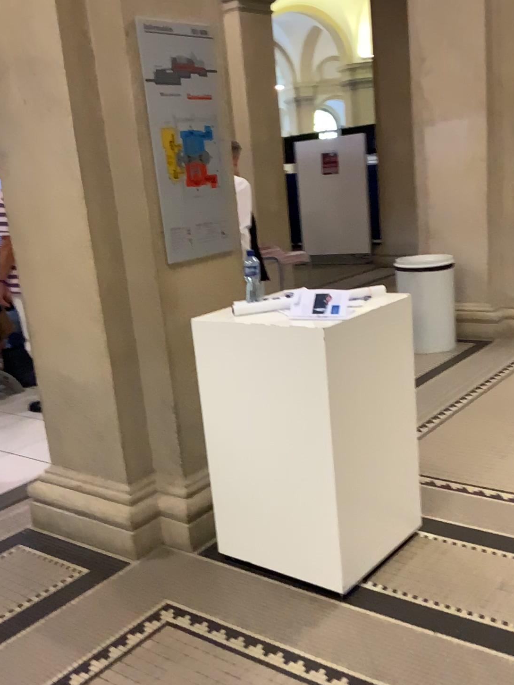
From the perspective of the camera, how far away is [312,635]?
8.07 feet

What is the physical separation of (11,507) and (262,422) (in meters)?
1.71

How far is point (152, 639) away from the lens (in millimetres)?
2529

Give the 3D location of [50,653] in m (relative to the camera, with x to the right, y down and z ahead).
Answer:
(-0.70, 1.05, 2.51)

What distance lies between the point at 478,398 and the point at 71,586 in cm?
279

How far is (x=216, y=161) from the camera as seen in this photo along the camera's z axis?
322 cm

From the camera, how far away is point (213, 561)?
3013 millimetres

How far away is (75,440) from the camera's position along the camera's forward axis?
330cm

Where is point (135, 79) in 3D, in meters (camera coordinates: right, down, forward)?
(-0.46, -0.99, 2.88)

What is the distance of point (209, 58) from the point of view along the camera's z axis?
10.3 ft

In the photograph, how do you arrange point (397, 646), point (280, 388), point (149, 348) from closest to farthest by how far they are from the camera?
point (397, 646) < point (280, 388) < point (149, 348)

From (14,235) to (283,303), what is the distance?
4.02 feet

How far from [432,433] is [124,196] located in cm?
217

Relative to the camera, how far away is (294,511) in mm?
2694

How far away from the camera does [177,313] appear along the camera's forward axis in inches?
121

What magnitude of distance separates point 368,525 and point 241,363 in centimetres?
77

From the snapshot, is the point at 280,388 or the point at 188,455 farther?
the point at 188,455

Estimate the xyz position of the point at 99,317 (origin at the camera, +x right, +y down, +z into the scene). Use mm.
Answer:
(-627, -101, 3015)

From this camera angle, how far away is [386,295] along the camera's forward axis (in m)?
2.78

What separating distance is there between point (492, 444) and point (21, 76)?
2.84 m

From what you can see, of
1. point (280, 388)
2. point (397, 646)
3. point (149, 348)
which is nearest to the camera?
point (397, 646)

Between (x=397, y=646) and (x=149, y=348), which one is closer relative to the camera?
(x=397, y=646)
